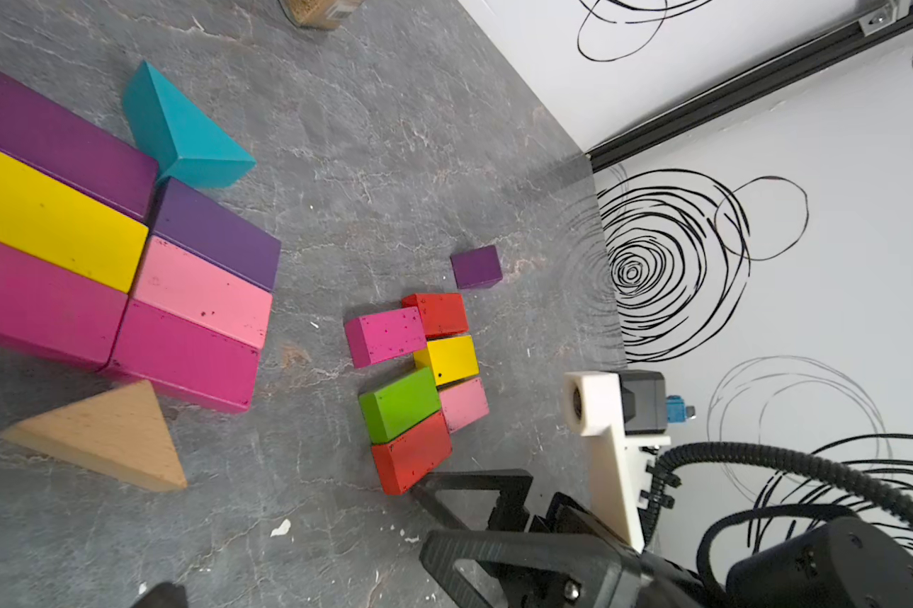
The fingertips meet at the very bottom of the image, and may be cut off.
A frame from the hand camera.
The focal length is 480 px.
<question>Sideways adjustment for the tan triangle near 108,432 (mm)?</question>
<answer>left by 101</answer>
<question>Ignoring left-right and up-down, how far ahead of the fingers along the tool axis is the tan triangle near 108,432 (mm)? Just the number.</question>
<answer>67</answer>
